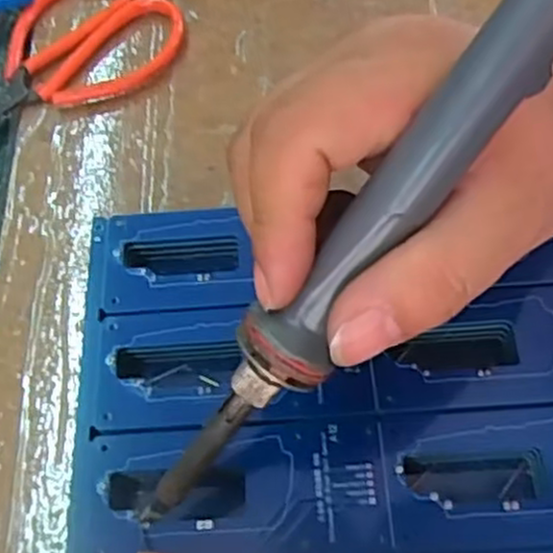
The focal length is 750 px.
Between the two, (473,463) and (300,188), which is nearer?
(300,188)

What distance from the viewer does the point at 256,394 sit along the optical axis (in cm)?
20.5

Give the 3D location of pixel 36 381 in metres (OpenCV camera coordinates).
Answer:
(-0.086, 0.037, 0.270)

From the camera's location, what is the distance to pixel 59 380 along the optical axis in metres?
0.269

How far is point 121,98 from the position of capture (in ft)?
1.069

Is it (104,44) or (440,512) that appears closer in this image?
(440,512)

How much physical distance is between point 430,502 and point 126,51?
0.234 m

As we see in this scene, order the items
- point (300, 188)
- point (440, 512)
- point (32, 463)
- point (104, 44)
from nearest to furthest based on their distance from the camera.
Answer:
point (300, 188) < point (440, 512) < point (32, 463) < point (104, 44)

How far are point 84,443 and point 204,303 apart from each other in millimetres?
59

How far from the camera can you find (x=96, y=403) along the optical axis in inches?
9.66

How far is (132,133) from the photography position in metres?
0.317

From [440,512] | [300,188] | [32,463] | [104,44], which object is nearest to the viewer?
[300,188]

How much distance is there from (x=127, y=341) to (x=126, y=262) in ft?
0.099

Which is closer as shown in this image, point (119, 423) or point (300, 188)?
point (300, 188)

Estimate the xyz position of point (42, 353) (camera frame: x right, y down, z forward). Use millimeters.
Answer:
(-85, 28, 274)

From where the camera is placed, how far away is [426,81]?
183mm

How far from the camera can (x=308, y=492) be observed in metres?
0.230

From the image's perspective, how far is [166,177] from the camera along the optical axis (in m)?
0.307

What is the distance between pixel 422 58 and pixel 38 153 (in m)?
0.189

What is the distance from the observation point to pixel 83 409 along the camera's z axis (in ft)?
0.803

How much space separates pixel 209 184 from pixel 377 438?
12.6cm

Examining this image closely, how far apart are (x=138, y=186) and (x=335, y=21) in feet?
0.390

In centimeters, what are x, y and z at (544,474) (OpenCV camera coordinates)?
(8.1, 5.9, 22.9)
